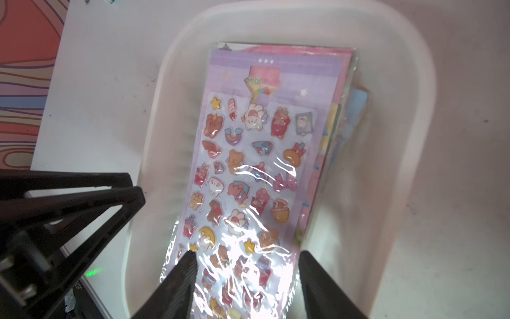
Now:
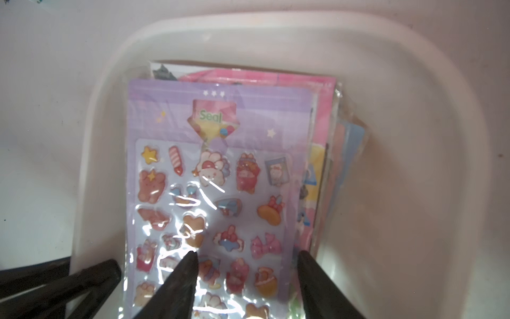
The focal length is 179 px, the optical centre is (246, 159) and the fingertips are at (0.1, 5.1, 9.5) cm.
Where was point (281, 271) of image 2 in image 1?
[294, 205]
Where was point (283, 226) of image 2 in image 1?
[301, 168]
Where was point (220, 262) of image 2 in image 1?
[249, 188]
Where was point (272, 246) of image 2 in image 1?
[290, 183]
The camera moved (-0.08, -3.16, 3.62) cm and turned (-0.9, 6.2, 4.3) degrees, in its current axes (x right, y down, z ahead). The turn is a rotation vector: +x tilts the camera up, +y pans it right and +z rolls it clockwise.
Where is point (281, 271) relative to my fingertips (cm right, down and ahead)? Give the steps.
Match in image 1: (294, 205)
Lens distortion: small
Without the rotation = (294, 205) rotated by (0.9, -6.2, -4.3) degrees = (277, 198)
Parallax in y = 198 - 271 = -73 px
Pixels from centre = 198 - 159 = 39 px
Depth = (focal length · move down - pixels from centre · move ahead) / parallax = (179 · (-3.16) - 39 · 3.62) / (-73) = (-565.64 - 141.18) / (-73) = -706.82 / (-73) = 9.7 cm
Right of the camera ≈ 1.9 cm
Down from the camera ≈ 5.7 cm
Offset = (right, down, depth) - fingertips = (1.9, 5.7, 9.7) - (0.1, 5.1, 9.5) = (1.8, 0.6, 0.2) cm
Between the fingers? yes
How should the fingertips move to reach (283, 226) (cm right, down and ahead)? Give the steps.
Match in image 1: (301, 168)
Lens distortion: small
Without the rotation = (301, 168) rotated by (0.9, -6.2, -4.3) degrees = (281, 162)
Parallax in y = 162 - 226 = -64 px
Pixels from centre = 162 - 159 = 3 px
Depth = (focal length · move down - pixels from centre · move ahead) / parallax = (179 · (-3.16) - 3 · 3.62) / (-64) = (-565.64 - 10.86) / (-64) = -576.5 / (-64) = 9.0 cm
Right of the camera ≈ 1.9 cm
Down from the camera ≈ 3.2 cm
Offset = (right, down, depth) - fingertips = (1.9, 3.2, 9.0) - (0.1, 5.1, 9.5) = (1.8, -1.9, -0.5) cm
Between the fingers? no
